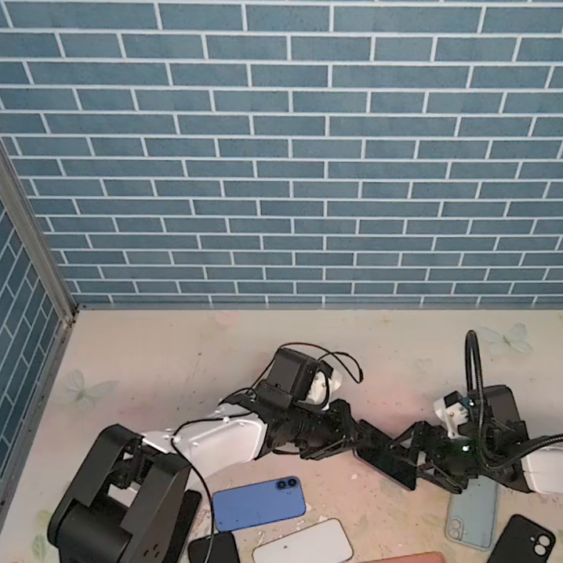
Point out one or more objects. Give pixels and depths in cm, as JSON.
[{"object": "white phone", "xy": [315, 547], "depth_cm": 90.2}]
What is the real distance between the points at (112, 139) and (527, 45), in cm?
67.9
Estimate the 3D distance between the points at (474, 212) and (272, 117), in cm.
41.4
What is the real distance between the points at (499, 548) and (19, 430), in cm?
88.8
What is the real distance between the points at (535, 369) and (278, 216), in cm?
58.9
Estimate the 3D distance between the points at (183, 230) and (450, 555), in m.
0.76
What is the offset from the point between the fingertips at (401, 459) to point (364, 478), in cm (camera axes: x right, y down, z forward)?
-6.0, 3.5, 2.0
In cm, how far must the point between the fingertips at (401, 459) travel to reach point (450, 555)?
16.7
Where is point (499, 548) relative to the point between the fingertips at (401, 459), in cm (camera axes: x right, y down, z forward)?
14.6, 12.8, -6.1
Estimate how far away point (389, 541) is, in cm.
91.1
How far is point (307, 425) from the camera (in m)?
0.82
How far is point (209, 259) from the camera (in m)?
1.18
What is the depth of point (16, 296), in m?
1.08
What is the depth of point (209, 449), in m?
0.60
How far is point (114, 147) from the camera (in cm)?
99.0
